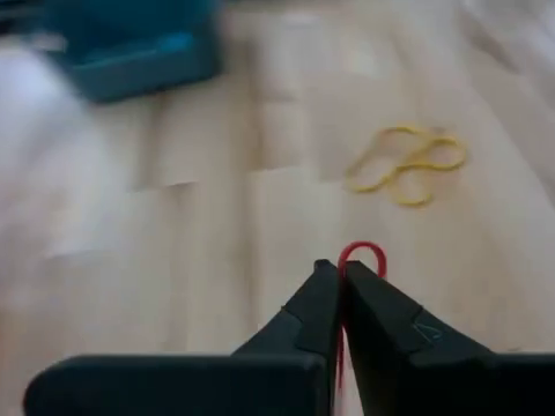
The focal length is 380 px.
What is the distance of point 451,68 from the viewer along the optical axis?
29.8 centimetres

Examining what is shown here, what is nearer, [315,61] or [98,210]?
[98,210]

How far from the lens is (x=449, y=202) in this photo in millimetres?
220

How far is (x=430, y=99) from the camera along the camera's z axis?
27.9 centimetres

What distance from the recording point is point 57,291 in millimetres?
227

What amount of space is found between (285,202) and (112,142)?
0.156m

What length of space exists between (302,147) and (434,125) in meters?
0.097

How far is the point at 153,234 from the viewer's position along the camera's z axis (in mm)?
242

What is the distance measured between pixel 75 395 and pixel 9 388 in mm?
208

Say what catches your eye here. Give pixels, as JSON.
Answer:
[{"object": "red rubber band", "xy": [361, 257]}]

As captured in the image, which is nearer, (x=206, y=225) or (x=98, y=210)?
(x=206, y=225)

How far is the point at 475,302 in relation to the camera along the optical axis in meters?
0.182

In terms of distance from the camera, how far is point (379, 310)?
7.3 centimetres

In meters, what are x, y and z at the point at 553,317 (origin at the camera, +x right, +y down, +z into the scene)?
(0.135, 0.053, 0.170)

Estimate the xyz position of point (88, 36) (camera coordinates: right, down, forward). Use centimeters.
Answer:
(-17.9, -16.3, 37.1)

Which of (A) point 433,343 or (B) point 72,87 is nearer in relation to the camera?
(A) point 433,343

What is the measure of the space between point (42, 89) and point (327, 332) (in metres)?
0.404

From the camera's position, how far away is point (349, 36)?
350mm
